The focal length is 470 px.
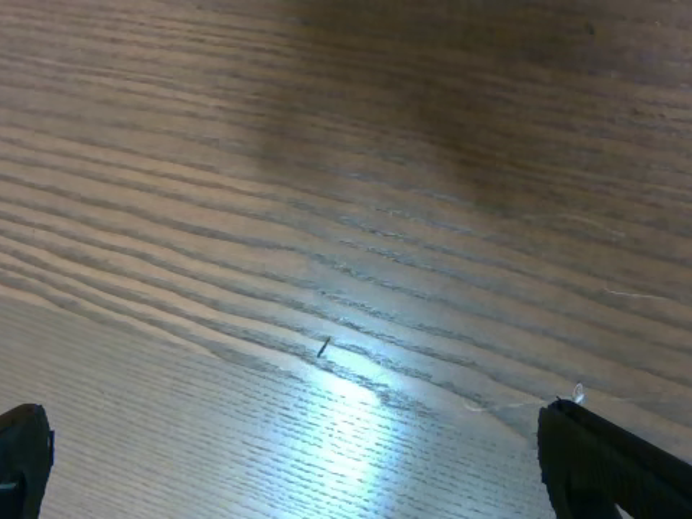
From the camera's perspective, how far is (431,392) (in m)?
0.198

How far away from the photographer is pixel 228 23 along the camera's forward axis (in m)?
0.186

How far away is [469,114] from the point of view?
17.9 centimetres

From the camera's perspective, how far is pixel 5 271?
21.9 centimetres

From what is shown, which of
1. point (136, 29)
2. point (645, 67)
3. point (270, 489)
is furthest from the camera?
point (270, 489)

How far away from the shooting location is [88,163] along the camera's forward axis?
0.204 metres

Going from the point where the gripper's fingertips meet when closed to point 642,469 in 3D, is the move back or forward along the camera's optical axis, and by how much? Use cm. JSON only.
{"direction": "back", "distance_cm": 2.9}

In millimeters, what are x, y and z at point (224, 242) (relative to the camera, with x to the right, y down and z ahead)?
(-53, -7, 201)

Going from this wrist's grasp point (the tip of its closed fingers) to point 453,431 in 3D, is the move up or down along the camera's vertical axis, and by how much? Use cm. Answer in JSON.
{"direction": "down", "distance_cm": 3.9}

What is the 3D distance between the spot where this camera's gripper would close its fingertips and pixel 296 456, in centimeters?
13.1

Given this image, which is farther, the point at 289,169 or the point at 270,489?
the point at 270,489

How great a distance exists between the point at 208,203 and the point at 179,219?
1.6 centimetres

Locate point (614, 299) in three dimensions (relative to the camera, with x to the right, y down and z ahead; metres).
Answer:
(0.101, 0.015, 0.183)

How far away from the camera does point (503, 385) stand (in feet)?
0.636

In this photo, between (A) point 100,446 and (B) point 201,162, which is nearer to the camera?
(B) point 201,162

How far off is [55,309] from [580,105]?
0.244m

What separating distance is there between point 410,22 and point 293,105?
0.054m

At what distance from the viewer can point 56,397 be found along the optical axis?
0.744 feet

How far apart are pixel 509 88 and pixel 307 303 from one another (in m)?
0.114

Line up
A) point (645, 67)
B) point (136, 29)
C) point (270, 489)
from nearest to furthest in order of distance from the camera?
point (645, 67), point (136, 29), point (270, 489)

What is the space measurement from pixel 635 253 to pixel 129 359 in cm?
22.0

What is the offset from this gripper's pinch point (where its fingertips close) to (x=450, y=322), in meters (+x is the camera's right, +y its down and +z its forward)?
(0.049, -0.009, 0.098)

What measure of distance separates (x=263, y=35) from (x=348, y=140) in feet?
0.178

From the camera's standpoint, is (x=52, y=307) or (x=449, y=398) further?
(x=52, y=307)

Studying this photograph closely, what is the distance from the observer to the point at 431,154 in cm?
18.3

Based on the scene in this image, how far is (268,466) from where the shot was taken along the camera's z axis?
0.706 ft

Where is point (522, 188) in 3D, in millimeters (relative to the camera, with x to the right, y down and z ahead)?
(66, -27, 181)
